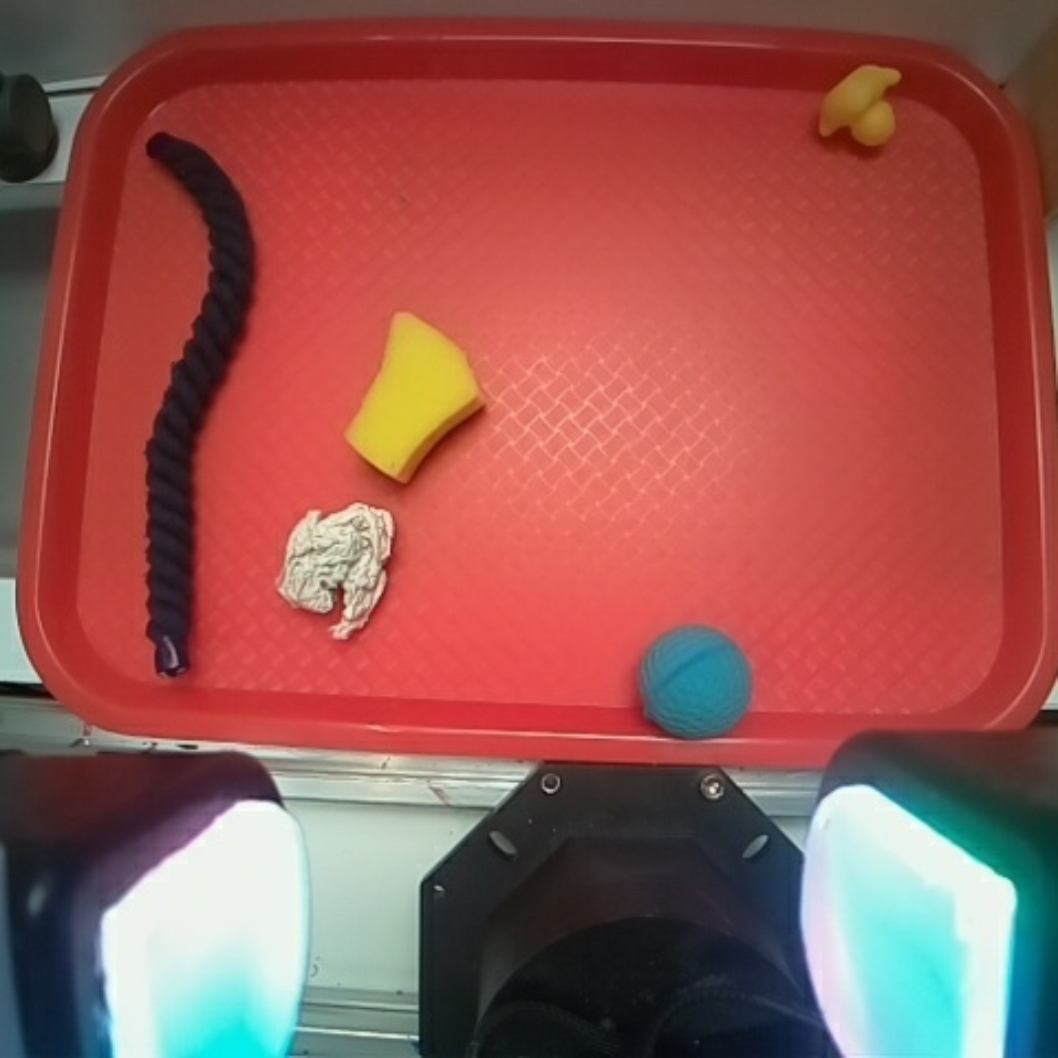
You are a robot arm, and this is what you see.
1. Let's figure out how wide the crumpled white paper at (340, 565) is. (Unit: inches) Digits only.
1.7
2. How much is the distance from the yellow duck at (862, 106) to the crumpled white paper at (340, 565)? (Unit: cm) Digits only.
31.1
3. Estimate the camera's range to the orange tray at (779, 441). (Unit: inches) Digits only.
12.5
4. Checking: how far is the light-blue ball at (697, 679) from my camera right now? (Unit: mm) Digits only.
290
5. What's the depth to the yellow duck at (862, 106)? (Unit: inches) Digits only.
12.5
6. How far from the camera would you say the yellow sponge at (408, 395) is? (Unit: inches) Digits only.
11.8
